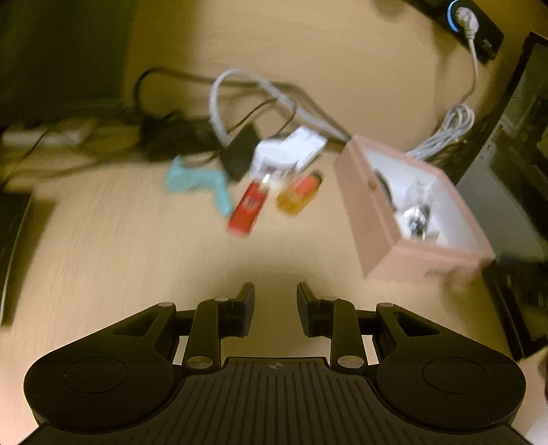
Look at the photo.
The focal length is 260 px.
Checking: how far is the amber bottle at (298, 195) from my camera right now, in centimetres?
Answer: It's roughly 27.7 cm from the lens.
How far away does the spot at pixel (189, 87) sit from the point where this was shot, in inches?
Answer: It's 12.2 in away.
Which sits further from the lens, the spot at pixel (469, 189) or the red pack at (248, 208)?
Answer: The spot at pixel (469, 189) is the farther one.
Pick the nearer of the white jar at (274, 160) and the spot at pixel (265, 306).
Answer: The spot at pixel (265, 306) is closer to the camera.
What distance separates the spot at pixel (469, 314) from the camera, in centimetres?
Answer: I'd say 25.7 cm.
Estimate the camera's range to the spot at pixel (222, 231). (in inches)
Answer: It's 9.7 in away.
